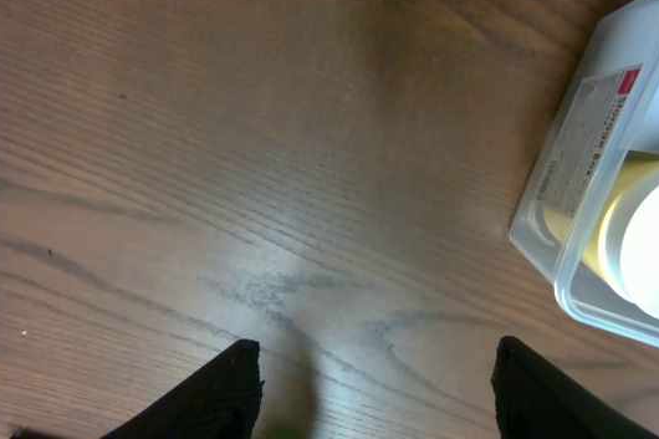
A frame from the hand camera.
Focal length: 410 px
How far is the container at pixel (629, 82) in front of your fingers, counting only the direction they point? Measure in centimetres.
Approximately 13.3cm

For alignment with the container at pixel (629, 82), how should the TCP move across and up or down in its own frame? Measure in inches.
Right 5.0in; up 1.8in

